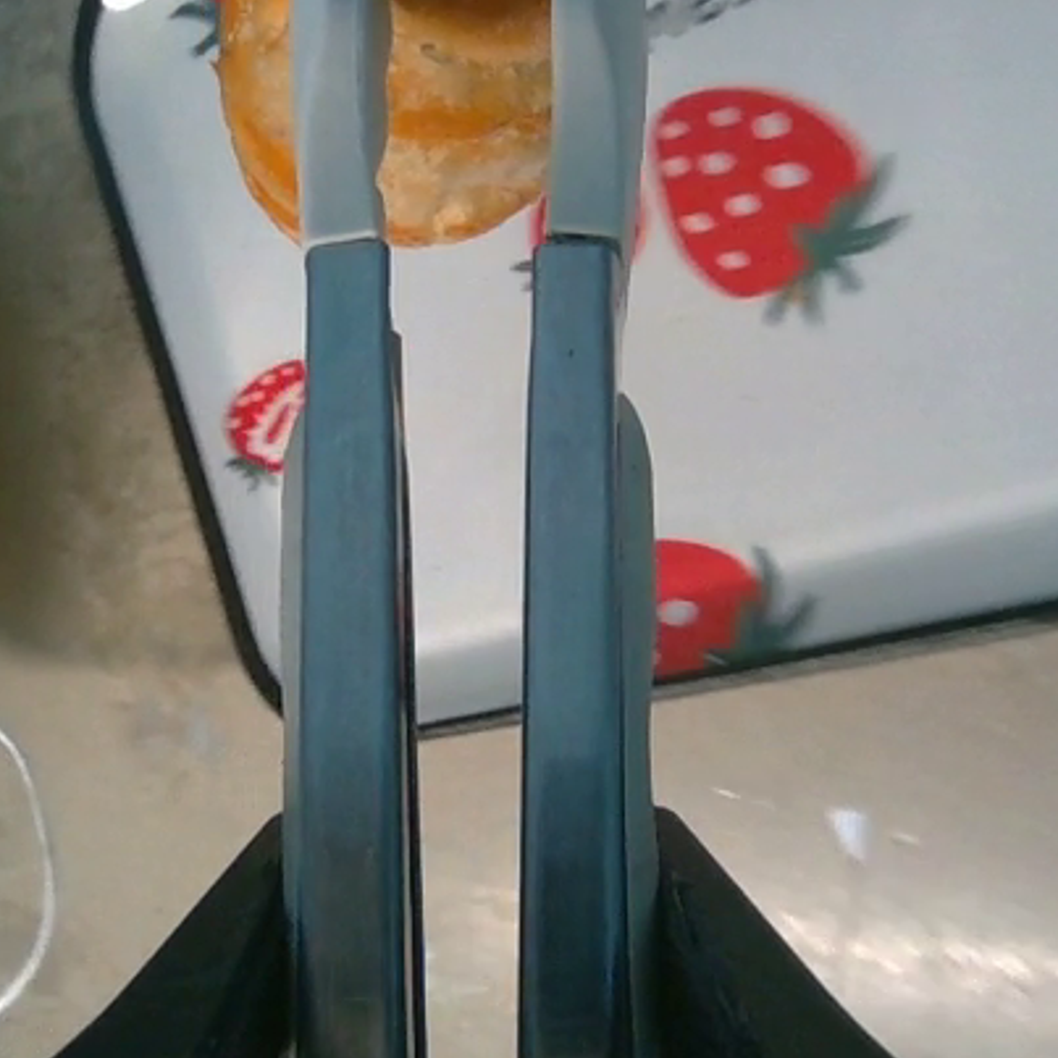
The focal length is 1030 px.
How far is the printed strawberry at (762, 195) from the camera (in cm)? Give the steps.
Real size ≈ 4.5 cm
Opposite edges: (707, 277), (819, 113)
Size in pixels = √((819 - 707)² + (277 - 113)²) = 199 px
Depth = focal length · real size / size in pixels = 1030 · 4.5 / 199 = 23.3 cm
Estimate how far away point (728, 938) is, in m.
0.068
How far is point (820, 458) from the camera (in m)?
0.252
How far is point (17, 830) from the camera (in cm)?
44.1
